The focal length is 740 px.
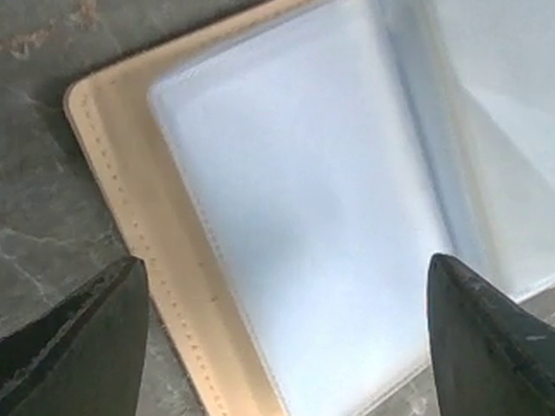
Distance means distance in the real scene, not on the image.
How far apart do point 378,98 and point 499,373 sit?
0.094 metres

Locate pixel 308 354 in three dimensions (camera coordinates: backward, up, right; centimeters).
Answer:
(-18.1, -3.5, 0.8)

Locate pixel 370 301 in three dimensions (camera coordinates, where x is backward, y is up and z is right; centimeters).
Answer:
(-18.5, -2.3, 2.3)

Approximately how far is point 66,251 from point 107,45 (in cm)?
4.5

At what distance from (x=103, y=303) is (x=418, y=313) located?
0.098 meters

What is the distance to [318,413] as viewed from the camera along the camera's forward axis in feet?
0.606

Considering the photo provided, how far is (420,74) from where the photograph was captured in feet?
0.585

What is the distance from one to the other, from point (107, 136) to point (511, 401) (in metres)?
0.102

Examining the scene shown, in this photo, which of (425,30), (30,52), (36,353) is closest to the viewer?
(36,353)

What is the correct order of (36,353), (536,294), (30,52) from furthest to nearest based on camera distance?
(536,294) > (30,52) > (36,353)

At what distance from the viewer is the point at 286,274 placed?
0.175m

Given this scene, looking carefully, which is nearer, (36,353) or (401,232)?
(36,353)

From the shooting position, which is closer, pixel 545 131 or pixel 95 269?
pixel 95 269

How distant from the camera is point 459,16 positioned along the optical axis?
17.7cm

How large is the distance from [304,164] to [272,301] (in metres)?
0.033

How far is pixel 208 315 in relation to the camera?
0.577ft

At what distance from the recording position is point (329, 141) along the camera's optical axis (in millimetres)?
173

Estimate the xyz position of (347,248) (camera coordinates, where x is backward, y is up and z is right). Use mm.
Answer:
(-180, -10, 17)

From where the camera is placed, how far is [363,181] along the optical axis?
0.586 ft

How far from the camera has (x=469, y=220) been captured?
0.624 ft

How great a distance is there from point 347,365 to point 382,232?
3.4 cm

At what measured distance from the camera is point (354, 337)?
7.29 inches

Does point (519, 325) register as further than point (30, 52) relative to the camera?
No
